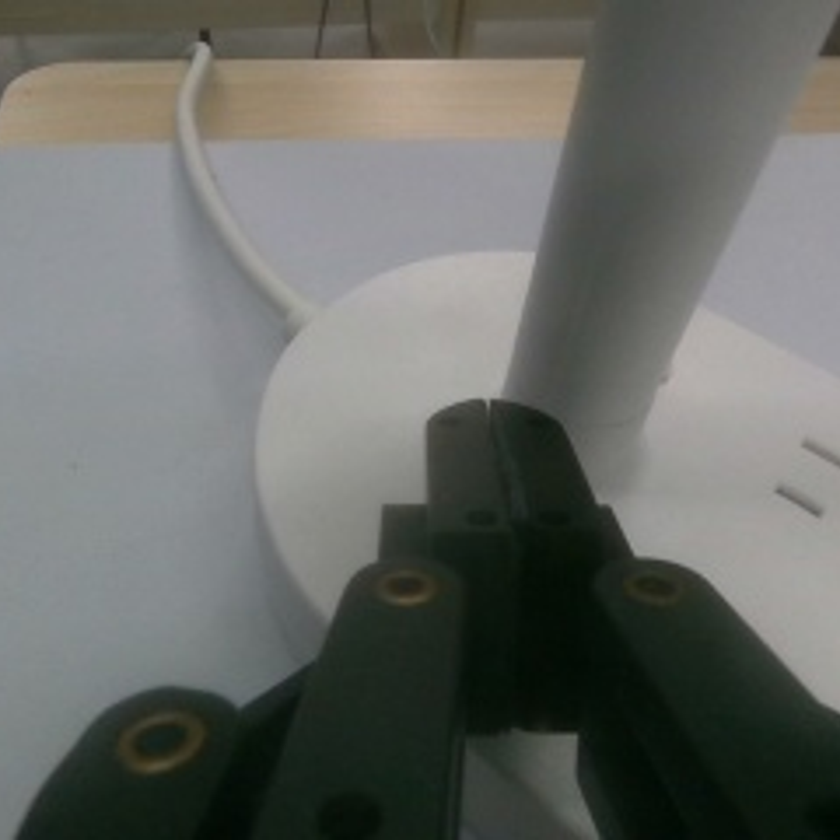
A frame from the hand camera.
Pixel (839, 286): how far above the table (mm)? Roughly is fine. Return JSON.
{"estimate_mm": 0}
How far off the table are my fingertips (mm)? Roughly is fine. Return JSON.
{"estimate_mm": 40}
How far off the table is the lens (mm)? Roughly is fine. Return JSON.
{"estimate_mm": 132}
